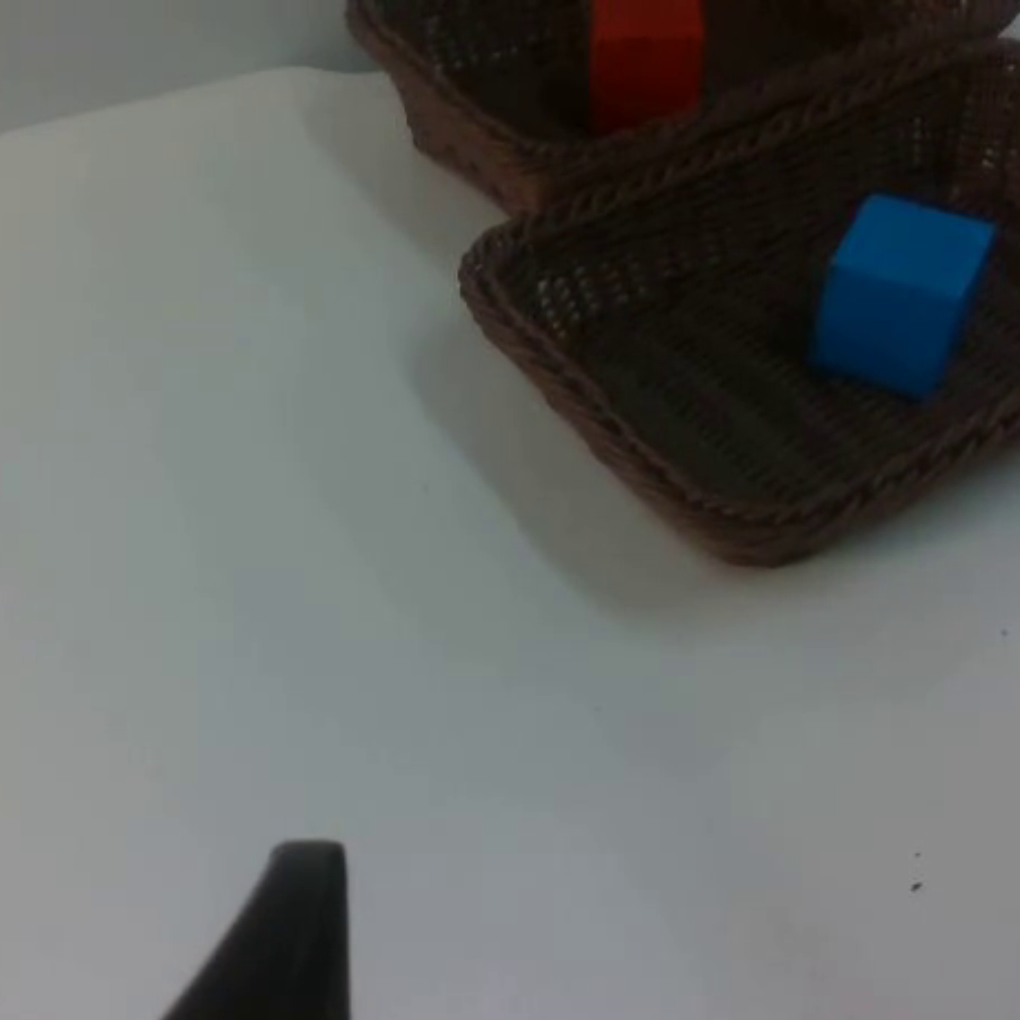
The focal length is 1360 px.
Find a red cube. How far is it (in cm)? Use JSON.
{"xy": [650, 43], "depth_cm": 61.7}
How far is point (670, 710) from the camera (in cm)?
47.1
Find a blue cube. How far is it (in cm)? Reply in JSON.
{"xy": [905, 267], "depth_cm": 51.1}
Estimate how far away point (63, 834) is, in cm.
45.7
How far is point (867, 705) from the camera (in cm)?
46.7
